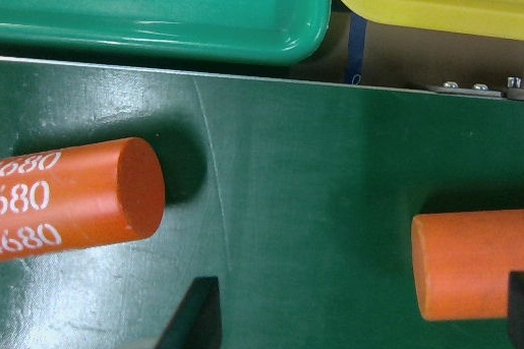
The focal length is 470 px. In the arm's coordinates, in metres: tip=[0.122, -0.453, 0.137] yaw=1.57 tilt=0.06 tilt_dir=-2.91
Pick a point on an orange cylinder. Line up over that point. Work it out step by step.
Orange cylinder: pixel (94, 194)
Spot straight below the gripper: (352, 224)
Offset right in the picture ≈ -0.106 m
Offset up in the picture ≈ 0.025 m
Picture right, in the arm's axes = (cos(yaw), sin(yaw)) = (cos(1.57), sin(1.57)) = (0.001, 1.000)
Picture up, in the arm's axes = (-sin(yaw), cos(yaw)) = (-1.000, 0.001)
Move = offset right · picture right + offset up · picture up = -0.106 · (0.001, 1.000) + 0.025 · (-1.000, 0.001) = (-0.025, -0.106) m
New position = tip + move = (0.122, -0.453) + (-0.025, -0.106) = (0.097, -0.559) m
Distance to move = √((-0.025)² + (-0.106)²) = 0.109 m
Lined up before the move (within 0.02 m)? 0.109 ≥ 0.02, so no
